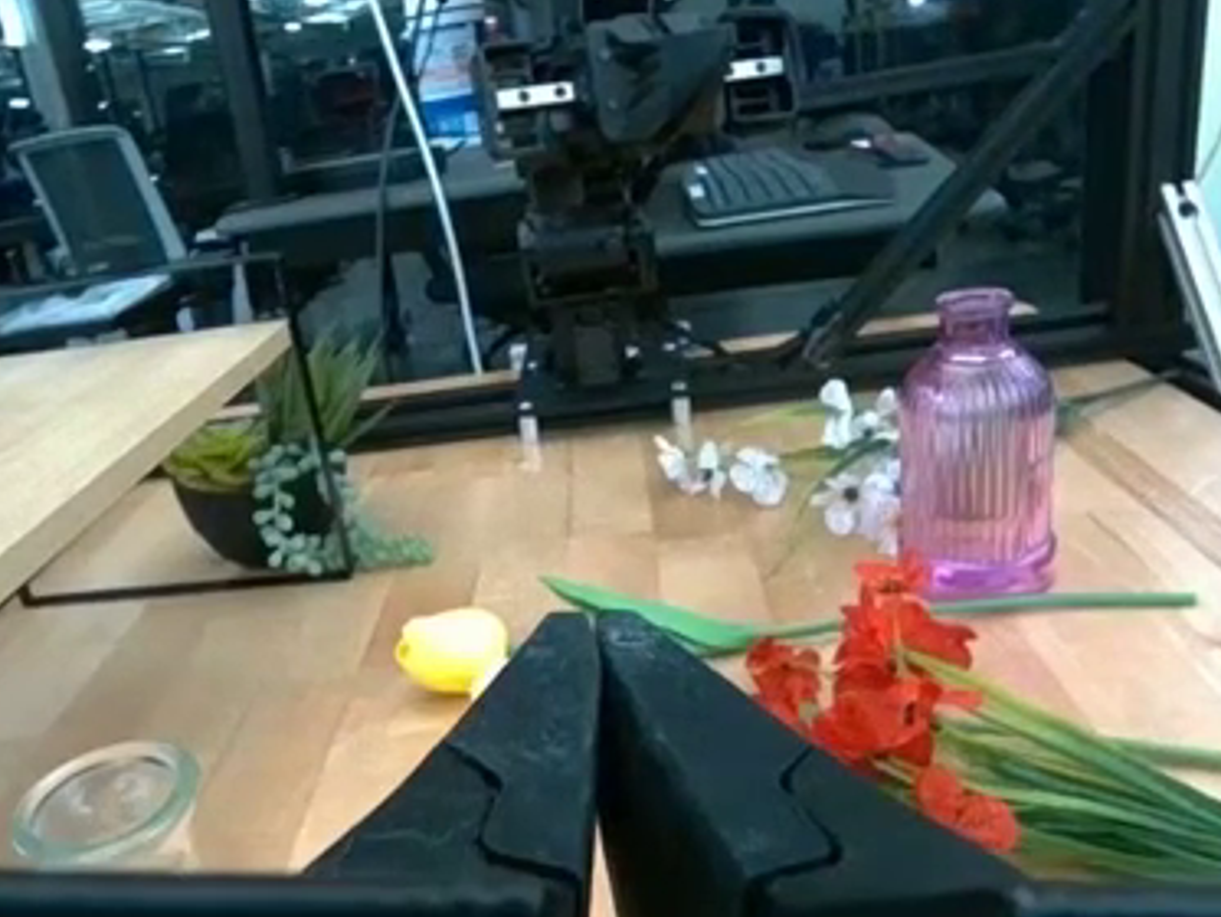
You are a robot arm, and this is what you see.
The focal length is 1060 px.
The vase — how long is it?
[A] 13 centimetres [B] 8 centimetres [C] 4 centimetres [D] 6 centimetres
A
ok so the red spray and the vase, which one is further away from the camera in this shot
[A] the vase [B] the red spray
A
